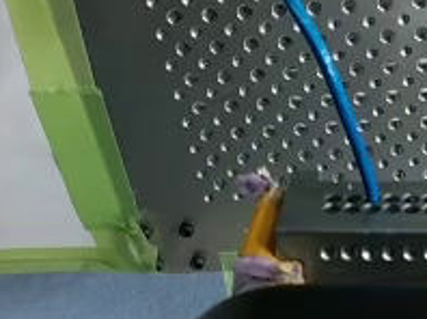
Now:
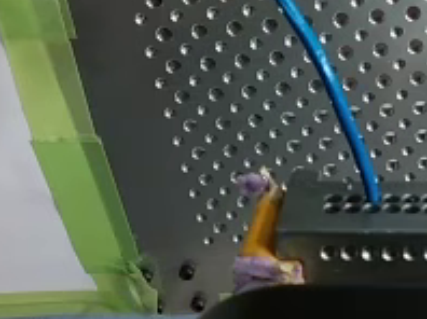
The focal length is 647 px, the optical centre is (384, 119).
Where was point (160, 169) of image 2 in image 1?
[161, 123]
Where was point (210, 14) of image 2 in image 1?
out of view
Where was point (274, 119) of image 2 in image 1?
[276, 74]
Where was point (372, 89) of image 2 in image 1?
[375, 44]
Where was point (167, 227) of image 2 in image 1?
[166, 183]
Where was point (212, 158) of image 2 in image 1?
[213, 113]
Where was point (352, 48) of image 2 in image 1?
[356, 1]
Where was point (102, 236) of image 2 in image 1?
[101, 191]
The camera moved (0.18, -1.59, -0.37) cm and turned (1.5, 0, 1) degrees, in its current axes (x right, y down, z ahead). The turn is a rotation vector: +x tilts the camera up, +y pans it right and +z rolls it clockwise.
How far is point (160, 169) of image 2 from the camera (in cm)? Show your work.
Same point in image 1: (161, 123)
Lens distortion: small
Without the rotation = (161, 123) rotated by (-1.5, 0, -1) degrees = (161, 144)
Disparity in y = 144 - 169 = -25 px
Pixels from centre = 144 - 119 = 25 px
Depth = (focal length * move down - pixels from centre * move ahead) / disparity = (647 * (-1.59) - 25 * (-0.37)) / (-25) = (-1028.73 - (-9.25)) / (-25) = -1019.48 / (-25) = 40.8 cm
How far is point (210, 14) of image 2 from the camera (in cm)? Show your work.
Same point in image 1: out of view, so can't triangulate
Depth by eye ≈ 36.3 cm
